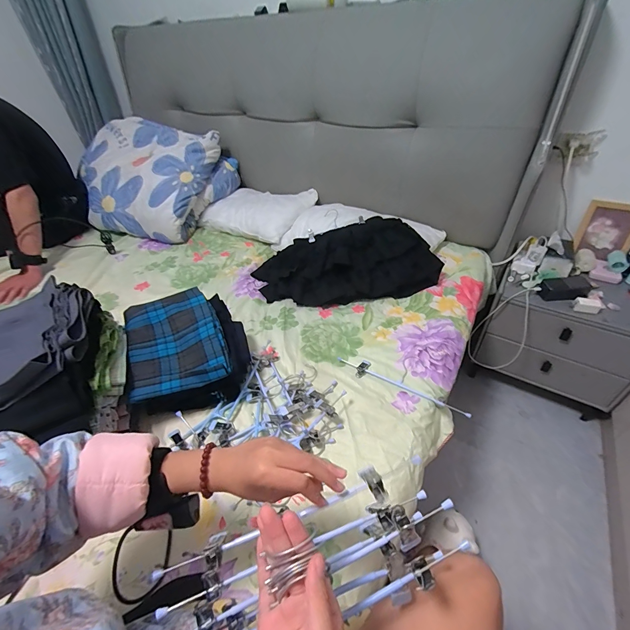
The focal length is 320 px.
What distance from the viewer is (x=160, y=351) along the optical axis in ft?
2.22

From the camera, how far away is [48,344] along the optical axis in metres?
0.49

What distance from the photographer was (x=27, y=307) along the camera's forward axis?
588mm

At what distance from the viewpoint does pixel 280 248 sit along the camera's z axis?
1132 mm

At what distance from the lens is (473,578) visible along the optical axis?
0.35m

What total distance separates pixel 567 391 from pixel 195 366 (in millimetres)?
1142

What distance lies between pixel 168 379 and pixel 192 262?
0.62 metres

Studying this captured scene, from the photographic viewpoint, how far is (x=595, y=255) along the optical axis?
1059 mm

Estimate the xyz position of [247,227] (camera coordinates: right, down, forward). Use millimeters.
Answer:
(-256, -334, 1232)

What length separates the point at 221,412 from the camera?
0.67 metres

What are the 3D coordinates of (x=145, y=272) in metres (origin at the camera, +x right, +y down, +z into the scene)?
(-0.595, -0.150, 1.134)

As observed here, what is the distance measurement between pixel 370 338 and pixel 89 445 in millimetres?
624

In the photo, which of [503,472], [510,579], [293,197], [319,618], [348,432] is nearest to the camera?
[319,618]

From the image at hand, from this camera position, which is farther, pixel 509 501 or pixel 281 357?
pixel 509 501

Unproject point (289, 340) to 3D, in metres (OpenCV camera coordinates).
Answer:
(-0.067, 0.067, 0.844)

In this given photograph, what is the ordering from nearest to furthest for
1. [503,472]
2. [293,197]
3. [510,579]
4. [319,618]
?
[319,618]
[510,579]
[503,472]
[293,197]

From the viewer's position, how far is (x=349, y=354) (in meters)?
0.80

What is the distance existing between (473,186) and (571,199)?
1.145ft

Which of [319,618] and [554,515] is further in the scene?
[554,515]

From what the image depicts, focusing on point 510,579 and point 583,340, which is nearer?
point 510,579

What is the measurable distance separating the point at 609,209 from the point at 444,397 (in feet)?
2.93

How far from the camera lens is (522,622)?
0.72 metres

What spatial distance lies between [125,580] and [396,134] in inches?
48.72
